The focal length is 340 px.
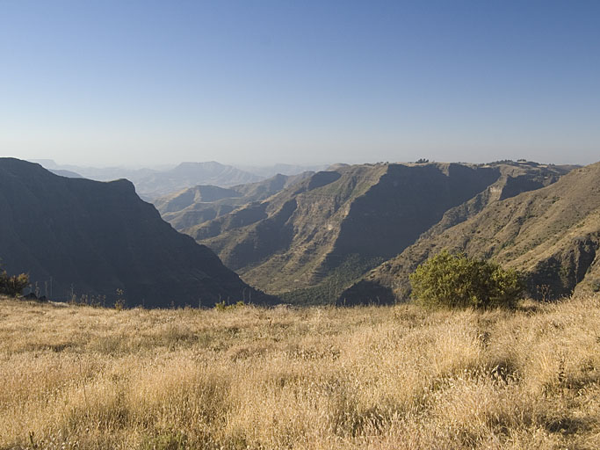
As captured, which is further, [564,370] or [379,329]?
[379,329]

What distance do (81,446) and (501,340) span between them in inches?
237

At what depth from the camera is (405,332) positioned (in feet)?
23.2

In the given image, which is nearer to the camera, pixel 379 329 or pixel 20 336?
pixel 379 329

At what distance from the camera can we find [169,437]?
3.16 metres

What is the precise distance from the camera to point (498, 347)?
5251mm

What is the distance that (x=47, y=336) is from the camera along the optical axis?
8.72 metres

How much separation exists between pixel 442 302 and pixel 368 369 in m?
7.32

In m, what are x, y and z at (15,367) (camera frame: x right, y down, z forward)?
(-4.56, 2.29, 5.36)

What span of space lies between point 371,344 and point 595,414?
3.21m

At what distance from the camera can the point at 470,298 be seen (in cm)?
1059

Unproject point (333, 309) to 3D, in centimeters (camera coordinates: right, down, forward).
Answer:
(119, 305, 1214)

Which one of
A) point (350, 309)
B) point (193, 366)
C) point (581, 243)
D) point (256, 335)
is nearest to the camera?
point (193, 366)

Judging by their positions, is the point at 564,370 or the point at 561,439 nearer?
the point at 561,439

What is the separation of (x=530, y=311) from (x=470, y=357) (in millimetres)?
5710

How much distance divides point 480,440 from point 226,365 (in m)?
3.76

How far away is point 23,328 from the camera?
978cm

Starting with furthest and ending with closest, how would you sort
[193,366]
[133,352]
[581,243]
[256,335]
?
[581,243], [256,335], [133,352], [193,366]

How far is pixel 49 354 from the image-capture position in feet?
22.1

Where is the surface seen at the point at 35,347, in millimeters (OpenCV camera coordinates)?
(-6025, 2797, 7625)

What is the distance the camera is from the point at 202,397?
13.1 ft

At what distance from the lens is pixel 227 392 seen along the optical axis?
4199 mm

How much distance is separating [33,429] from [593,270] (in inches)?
2558
